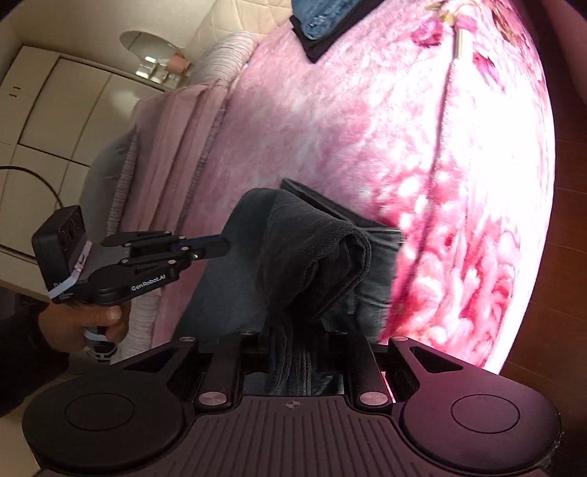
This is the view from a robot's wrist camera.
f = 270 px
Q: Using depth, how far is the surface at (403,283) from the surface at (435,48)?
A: 0.235 m.
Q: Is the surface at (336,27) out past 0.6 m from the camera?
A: No.
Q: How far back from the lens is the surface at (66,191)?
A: 1.500 m.
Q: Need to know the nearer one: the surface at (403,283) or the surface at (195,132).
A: The surface at (403,283).
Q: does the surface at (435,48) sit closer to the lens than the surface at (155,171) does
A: Yes.
